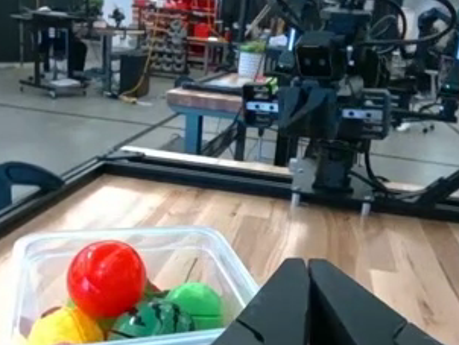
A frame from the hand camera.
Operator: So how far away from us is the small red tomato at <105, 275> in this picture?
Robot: 330 millimetres
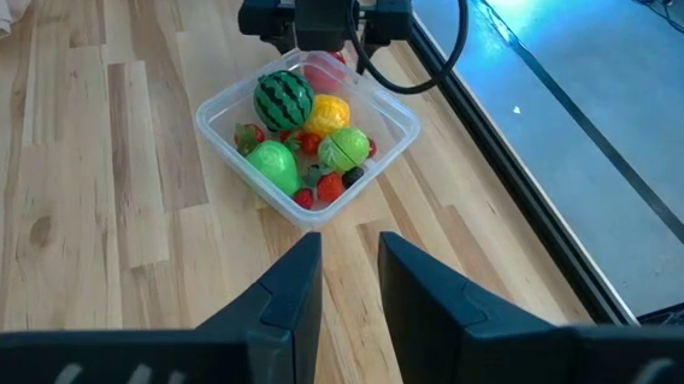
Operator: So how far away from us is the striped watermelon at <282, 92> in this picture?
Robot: 387 millimetres
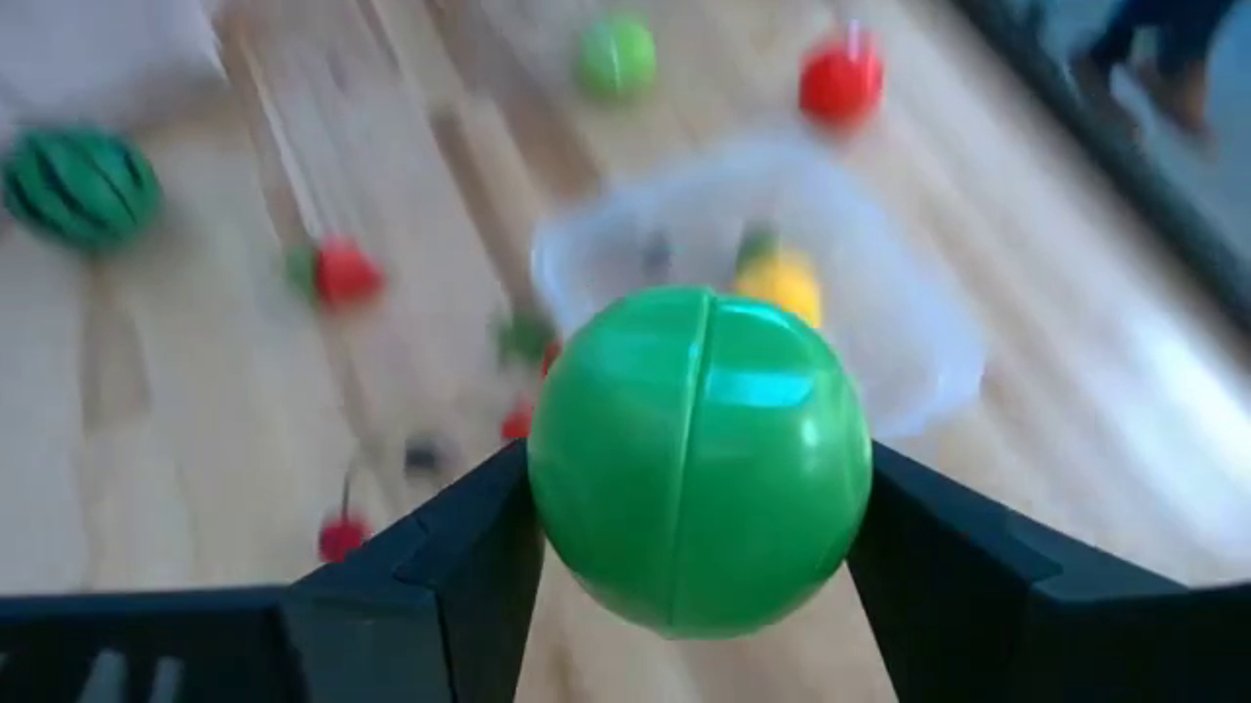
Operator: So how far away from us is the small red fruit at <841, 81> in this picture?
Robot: 410 millimetres
